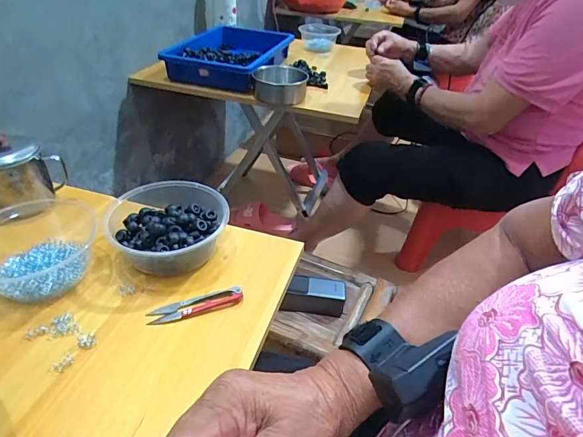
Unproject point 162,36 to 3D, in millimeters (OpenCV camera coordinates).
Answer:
(-330, -468, 1030)

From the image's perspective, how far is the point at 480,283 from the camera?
30.4 cm

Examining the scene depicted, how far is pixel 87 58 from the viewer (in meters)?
0.860

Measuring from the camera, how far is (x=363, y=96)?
1014 mm

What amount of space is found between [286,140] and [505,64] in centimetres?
89.6

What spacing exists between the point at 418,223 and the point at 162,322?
3.097 feet

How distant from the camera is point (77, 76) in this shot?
0.846m

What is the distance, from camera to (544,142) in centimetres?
87.4

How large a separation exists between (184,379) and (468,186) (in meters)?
0.817

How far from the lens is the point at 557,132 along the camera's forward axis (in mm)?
856

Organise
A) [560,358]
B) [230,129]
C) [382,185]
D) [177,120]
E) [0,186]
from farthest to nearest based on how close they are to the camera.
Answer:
[230,129] > [177,120] > [382,185] > [0,186] > [560,358]

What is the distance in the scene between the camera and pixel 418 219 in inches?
47.55

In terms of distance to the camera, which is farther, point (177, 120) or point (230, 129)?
point (230, 129)

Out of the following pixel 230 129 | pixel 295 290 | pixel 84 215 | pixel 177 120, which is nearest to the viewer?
pixel 84 215

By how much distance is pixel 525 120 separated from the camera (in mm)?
850

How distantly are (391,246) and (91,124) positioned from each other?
936mm

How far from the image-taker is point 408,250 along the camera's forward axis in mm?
1237

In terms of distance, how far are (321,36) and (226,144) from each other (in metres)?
0.610

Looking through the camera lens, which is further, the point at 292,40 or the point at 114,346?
the point at 292,40

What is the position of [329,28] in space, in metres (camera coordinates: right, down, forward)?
(0.118, -0.592, 1.249)

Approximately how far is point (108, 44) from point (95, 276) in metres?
0.643

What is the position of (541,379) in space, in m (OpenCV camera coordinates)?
(0.100, 0.065, 0.161)
